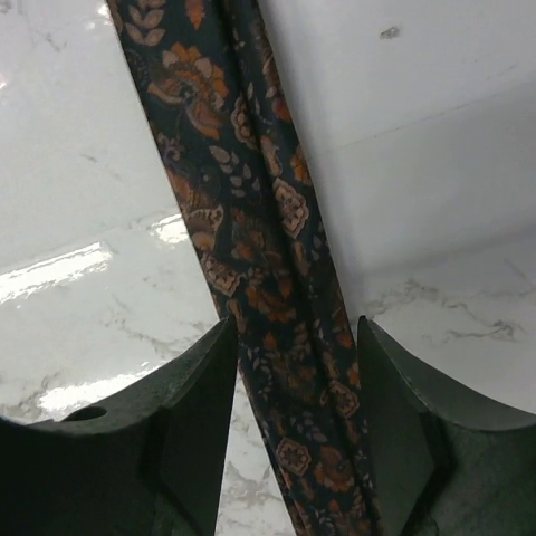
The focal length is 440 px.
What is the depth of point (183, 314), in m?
0.183
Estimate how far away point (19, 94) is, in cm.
15.2
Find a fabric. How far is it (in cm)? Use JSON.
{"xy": [199, 55], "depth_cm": 13.0}
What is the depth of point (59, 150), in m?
0.159
